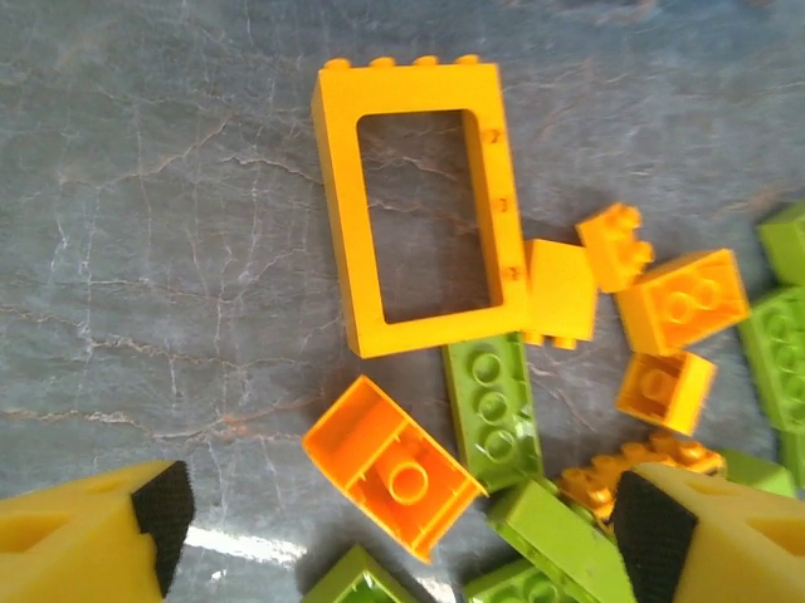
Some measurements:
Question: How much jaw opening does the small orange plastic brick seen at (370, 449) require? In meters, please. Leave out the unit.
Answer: 0.031

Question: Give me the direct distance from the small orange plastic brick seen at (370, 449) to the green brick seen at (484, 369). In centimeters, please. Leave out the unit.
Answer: 6.4

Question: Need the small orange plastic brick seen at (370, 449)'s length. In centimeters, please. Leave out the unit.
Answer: 5.6

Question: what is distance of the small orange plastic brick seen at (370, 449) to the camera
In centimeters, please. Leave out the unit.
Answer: 15.8

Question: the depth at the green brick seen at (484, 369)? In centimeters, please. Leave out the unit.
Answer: 20.0

